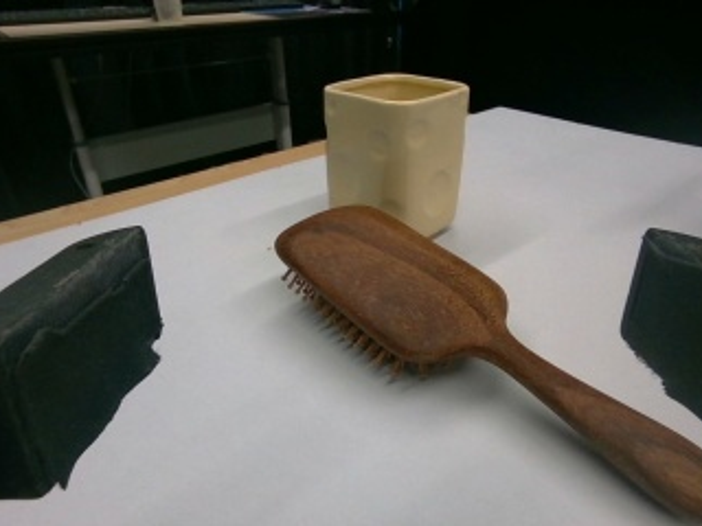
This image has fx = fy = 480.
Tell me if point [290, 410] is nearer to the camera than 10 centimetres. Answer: nope
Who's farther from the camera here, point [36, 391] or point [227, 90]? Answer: point [227, 90]
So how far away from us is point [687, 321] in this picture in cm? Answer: 6.9 centimetres
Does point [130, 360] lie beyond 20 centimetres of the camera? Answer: nope
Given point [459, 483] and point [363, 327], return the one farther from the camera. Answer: point [363, 327]
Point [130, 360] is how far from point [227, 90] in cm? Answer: 208.8 centimetres
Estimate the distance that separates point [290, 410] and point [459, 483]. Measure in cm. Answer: 8.3 centimetres
